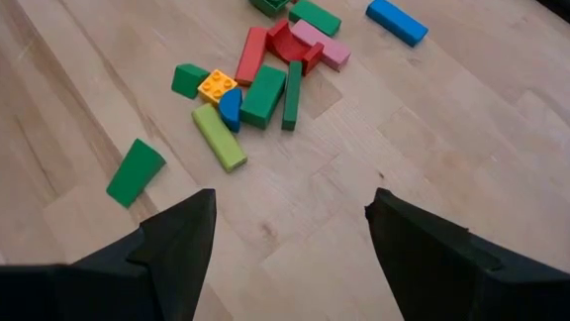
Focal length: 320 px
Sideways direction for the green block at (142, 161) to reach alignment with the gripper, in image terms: right.
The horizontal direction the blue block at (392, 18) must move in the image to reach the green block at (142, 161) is left.
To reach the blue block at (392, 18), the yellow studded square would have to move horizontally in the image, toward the right.
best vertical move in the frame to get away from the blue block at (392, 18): down
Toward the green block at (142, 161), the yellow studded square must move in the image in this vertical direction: down.
